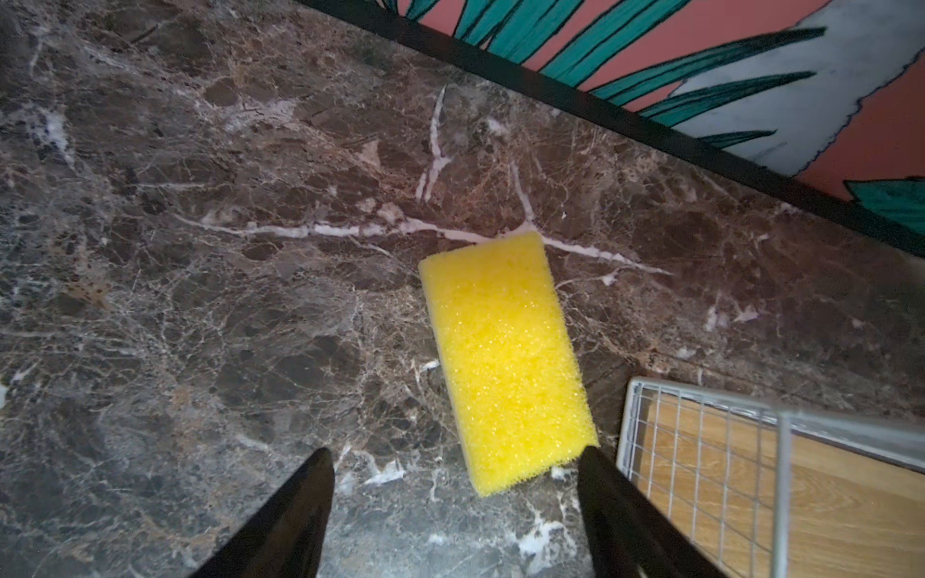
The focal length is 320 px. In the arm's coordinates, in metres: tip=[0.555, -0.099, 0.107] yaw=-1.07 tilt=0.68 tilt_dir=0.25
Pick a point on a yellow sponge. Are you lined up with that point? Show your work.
Yellow sponge: pixel (518, 398)
Where the gripper would land, going straight down: (424, 409)
Offset right in the image ≈ 0.046 m
Offset up in the image ≈ 0.007 m
Image right, in the arm's axes = (cos(yaw), sin(yaw)) = (cos(-1.07), sin(-1.07)) = (0.480, -0.877)
Image up, in the arm's axes = (-sin(yaw), cos(yaw)) = (0.877, 0.480)
Move = offset right × image right + offset up × image up = 0.046 × (0.480, -0.877) + 0.007 × (0.877, 0.480) = (0.028, -0.037) m
New position = tip + move = (0.555, -0.099) + (0.028, -0.037) = (0.583, -0.136) m
Distance to move = √(0.028² + (-0.037)²) = 0.046 m
Lined up (within 0.02 m)? 0.046 ≥ 0.02, so no
